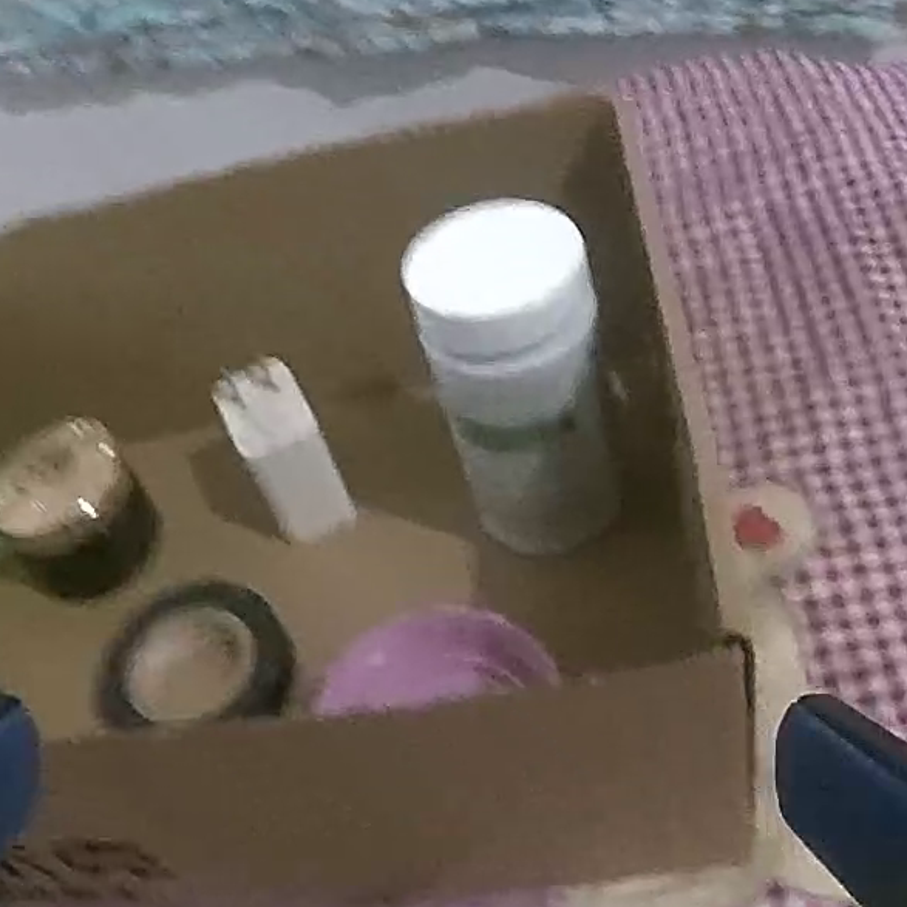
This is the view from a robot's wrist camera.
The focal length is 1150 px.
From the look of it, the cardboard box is 41.4 centimetres from the camera.
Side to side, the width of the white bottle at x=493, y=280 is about 4.5 centimetres.
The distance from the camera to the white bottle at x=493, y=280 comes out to 30.0 centimetres.
